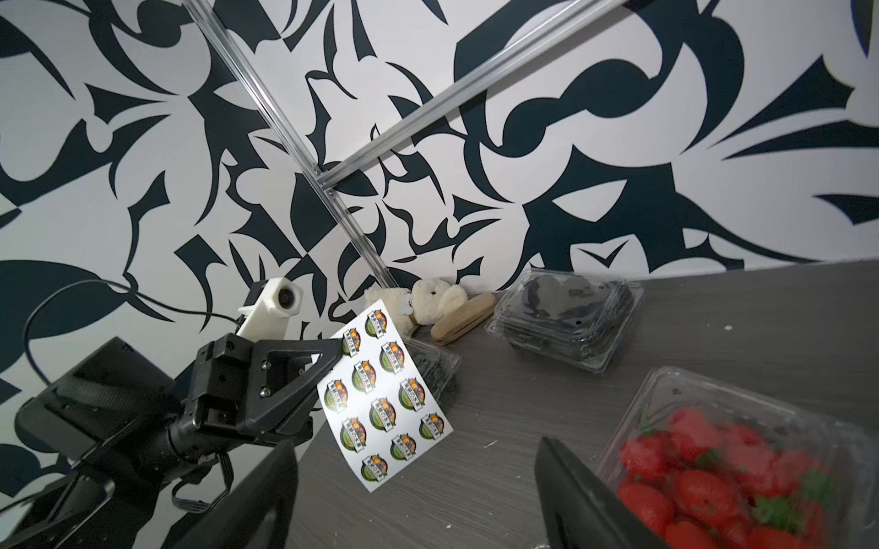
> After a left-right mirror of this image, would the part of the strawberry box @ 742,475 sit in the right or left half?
left
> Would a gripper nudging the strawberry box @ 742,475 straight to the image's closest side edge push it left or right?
right
